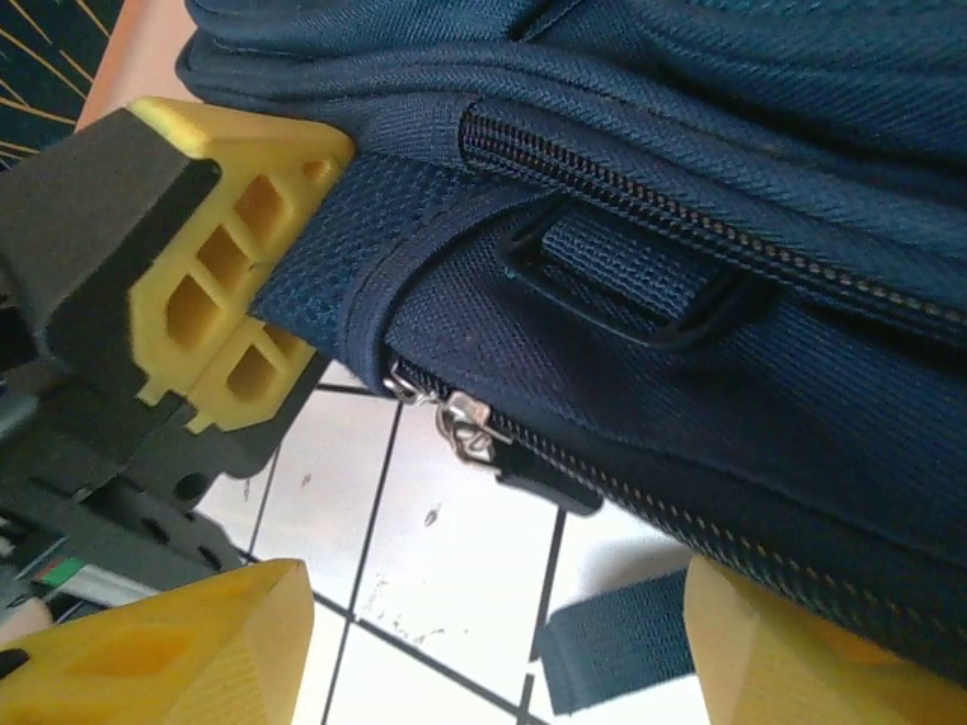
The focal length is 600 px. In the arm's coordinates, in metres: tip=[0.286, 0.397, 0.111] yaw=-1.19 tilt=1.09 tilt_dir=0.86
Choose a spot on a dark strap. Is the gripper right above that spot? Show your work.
Dark strap: at (620, 642)
Spot straight below the gripper: (740, 611)
Gap right in the picture ≈ -0.028 m
Gap up in the picture ≈ -0.006 m
Picture right, in the arm's axes = (cos(yaw), sin(yaw)) = (cos(-1.19), sin(-1.19)) = (0.372, -0.928)
Picture up, in the arm's axes = (-sin(yaw), cos(yaw)) = (0.928, 0.372)
Move = gap right * picture right + gap up * picture up = -0.028 * (0.372, -0.928) + (-0.006) * (0.928, 0.372) = (-0.016, 0.024) m
Target = tip + move = (0.286, 0.397) + (-0.016, 0.024) = (0.270, 0.421) m
Length of the move = sqrt((-0.016)^2 + 0.024^2) = 0.029 m
Lined up (within 0.02 m)? 0.029 >= 0.02, so no
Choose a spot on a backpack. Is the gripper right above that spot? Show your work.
Backpack: at (650, 237)
Spot straight below the gripper: (740, 611)
Gap right in the picture ≈ 0.036 m (measured parallel to the ground, though from here the point appears left of the landing spot)
Gap up in the picture ≈ 0.045 m
Picture right, in the arm's axes = (cos(yaw), sin(yaw)) = (cos(-1.19), sin(-1.19)) = (0.372, -0.928)
Picture up, in the arm's axes = (-sin(yaw), cos(yaw)) = (0.928, 0.372)
Move = gap right * picture right + gap up * picture up = 0.036 * (0.372, -0.928) + 0.045 * (0.928, 0.372) = (0.055, -0.017) m
Target = tip + move = (0.286, 0.397) + (0.055, -0.017) = (0.341, 0.380) m
Length of the move = sqrt(0.055^2 + (-0.017)^2) = 0.058 m
Lined up (within 0.02 m)? 0.058 >= 0.02, so no
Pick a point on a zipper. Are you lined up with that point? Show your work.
Zipper: at (491, 144)
Spot straight below the gripper: (740, 611)
Gap right in the picture ≈ 0.019 m (measured parallel to the ground, though from here the point appears left of the landing spot)
Gap up in the picture ≈ 0.066 m
Picture right, in the arm's axes = (cos(yaw), sin(yaw)) = (cos(-1.19), sin(-1.19)) = (0.372, -0.928)
Picture up, in the arm's axes = (-sin(yaw), cos(yaw)) = (0.928, 0.372)
Move = gap right * picture right + gap up * picture up = 0.019 * (0.372, -0.928) + 0.066 * (0.928, 0.372) = (0.068, 0.007) m
Target = tip + move = (0.286, 0.397) + (0.068, 0.007) = (0.354, 0.404) m
Length of the move = sqrt(0.068^2 + 0.007^2) = 0.068 m
Lined up (within 0.02 m)? 0.068 >= 0.02, so no
